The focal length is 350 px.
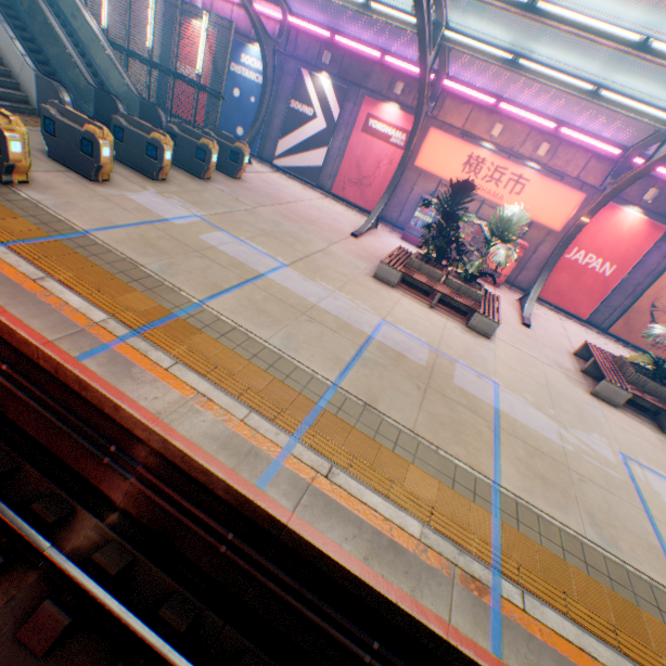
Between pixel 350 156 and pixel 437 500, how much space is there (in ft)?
51.3

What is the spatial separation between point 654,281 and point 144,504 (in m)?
18.2

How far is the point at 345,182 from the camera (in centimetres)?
1687

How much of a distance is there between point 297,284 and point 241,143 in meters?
8.39

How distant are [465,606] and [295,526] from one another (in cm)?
211

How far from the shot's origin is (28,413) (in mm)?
4914

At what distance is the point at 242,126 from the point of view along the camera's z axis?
17795 mm

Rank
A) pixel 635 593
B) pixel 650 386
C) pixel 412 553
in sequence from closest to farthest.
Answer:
pixel 412 553
pixel 635 593
pixel 650 386

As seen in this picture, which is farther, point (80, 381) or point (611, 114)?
point (611, 114)

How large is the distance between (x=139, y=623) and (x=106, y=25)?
67.2 ft

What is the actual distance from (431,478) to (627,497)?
14.4ft

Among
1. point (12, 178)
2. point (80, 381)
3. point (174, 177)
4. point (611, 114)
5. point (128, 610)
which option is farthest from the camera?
point (611, 114)

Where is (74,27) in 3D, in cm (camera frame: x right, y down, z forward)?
(-1071, -1264, 1419)

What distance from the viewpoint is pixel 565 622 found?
422 centimetres

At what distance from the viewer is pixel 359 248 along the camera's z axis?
41.8 ft

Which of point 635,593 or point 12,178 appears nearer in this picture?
point 635,593

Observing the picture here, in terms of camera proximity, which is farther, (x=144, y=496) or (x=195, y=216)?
(x=195, y=216)

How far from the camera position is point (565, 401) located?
8842mm

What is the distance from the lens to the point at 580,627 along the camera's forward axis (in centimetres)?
423

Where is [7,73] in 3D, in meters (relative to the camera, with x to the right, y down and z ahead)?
(-10.65, -8.49, 11.20)

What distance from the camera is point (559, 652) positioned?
3.92 metres

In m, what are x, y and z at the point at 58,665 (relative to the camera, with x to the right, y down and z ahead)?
(-2.64, 3.19, 3.34)

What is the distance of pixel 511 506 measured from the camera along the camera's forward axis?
5.39 metres
